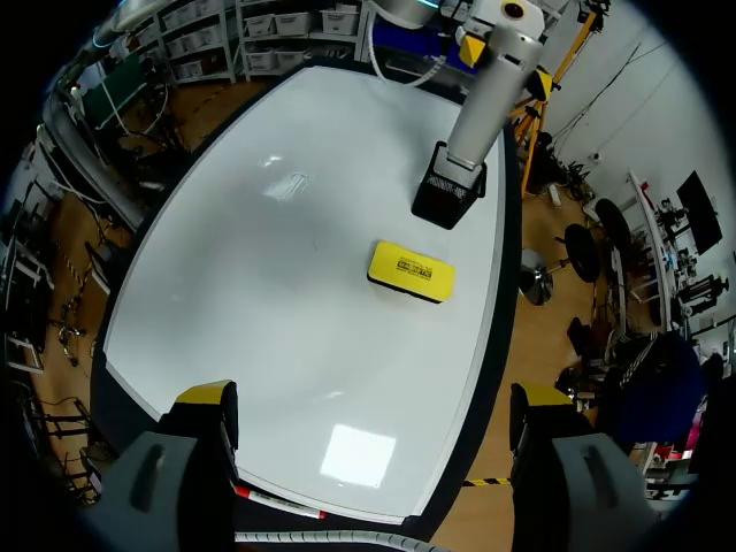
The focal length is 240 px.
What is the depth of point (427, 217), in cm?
35.6
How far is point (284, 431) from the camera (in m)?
0.243
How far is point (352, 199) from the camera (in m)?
0.351
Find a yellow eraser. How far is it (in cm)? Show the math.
Location: (399, 269)
Endpoints: (373, 259), (452, 287)
Size in pixels = sqrt((452 - 373)^2 + (287 - 259)^2) = 84 px
True size: about 10.8 cm
Depth = focal length * true size / size in pixels = 240 * 10.8 / 84 = 30.9 cm
